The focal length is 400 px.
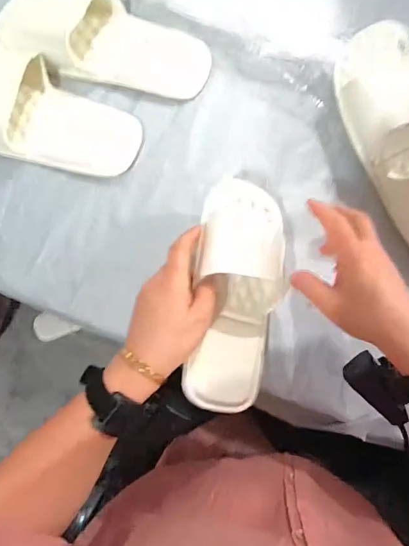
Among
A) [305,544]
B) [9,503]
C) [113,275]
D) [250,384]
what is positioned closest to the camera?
[305,544]

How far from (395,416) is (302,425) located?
0.409ft

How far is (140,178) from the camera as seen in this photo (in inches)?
19.60

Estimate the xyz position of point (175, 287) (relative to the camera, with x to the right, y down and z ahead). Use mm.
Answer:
(-24, 16, 370)

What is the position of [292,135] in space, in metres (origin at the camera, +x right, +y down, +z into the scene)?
(0.111, -0.166, 0.501)

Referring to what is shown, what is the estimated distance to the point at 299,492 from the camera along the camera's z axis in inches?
14.25

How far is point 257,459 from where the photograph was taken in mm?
421

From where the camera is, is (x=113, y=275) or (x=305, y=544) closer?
(x=305, y=544)

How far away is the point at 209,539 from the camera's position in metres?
0.296

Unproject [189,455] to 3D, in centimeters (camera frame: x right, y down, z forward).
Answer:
(-1.6, 22.3, 47.4)

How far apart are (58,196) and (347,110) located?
35.5 cm

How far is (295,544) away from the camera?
0.976 ft

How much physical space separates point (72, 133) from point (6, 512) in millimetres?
407

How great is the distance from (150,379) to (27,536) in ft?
0.505

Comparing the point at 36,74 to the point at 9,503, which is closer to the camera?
the point at 9,503

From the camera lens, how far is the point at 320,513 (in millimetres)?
339

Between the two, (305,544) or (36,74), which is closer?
(305,544)

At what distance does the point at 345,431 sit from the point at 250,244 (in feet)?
0.768

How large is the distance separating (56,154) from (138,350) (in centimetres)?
28.1

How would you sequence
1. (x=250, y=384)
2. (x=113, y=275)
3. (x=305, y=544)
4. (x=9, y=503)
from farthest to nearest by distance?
(x=113, y=275)
(x=250, y=384)
(x=9, y=503)
(x=305, y=544)

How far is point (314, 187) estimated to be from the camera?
48.8cm

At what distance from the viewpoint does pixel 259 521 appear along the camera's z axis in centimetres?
34.8

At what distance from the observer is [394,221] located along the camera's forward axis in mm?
451
